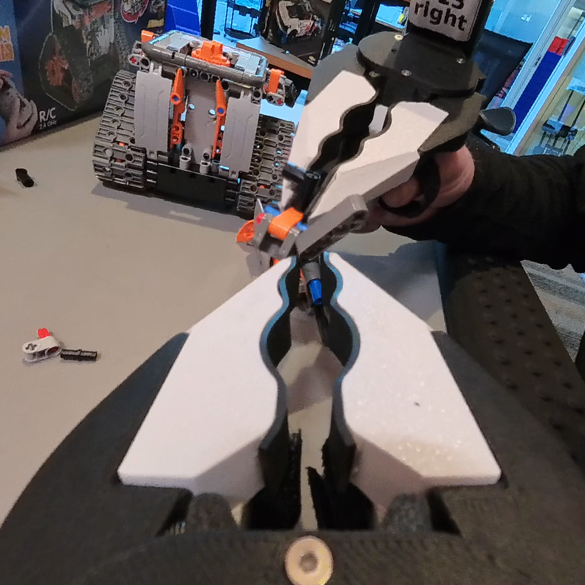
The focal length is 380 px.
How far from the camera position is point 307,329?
0.265 meters

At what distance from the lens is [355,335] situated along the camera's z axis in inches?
3.65

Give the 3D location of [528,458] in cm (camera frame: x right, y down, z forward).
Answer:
(4.1, 2.9, 6.3)

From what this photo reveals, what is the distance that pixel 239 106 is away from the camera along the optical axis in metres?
0.291

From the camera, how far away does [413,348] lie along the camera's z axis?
0.288ft

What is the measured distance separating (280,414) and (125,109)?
12.94 inches

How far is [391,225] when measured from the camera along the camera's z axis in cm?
29.2

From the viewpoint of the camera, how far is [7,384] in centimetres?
18.6

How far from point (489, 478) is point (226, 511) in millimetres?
43

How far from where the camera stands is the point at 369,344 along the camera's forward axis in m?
0.090

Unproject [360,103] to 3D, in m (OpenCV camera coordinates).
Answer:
(0.036, -0.097, 0.195)

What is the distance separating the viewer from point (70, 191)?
319mm

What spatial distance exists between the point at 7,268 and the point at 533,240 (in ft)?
1.355

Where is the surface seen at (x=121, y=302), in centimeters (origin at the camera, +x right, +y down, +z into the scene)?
(-10.4, 0.6, 24.1)

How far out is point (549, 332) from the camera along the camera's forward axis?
30.3cm
